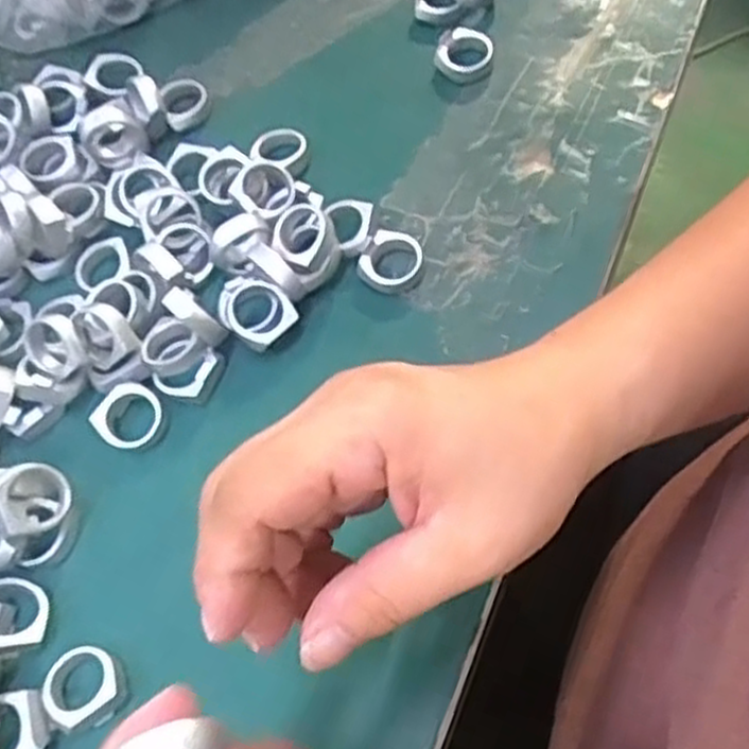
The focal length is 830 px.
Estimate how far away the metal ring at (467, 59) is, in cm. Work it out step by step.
Opposite edges: (434, 54), (493, 54)
Real size: about 2.8 cm
Apparent size = 493 - 434 = 59 px
Depth = focal length * real size / apparent size = 830 * 2.8 / 59 = 39.4 cm
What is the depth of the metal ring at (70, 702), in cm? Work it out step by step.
Opposite edges: (82, 645), (82, 728)
Real size: about 2.9 cm
Apparent size = 728 - 645 = 83 px
Depth = focal length * real size / apparent size = 830 * 2.9 / 83 = 29.0 cm
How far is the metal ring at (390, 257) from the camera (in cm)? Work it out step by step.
Opposite edges: (357, 261), (424, 261)
Real size: about 2.8 cm
Apparent size = 424 - 357 = 67 px
Depth = focal length * real size / apparent size = 830 * 2.8 / 67 = 34.7 cm
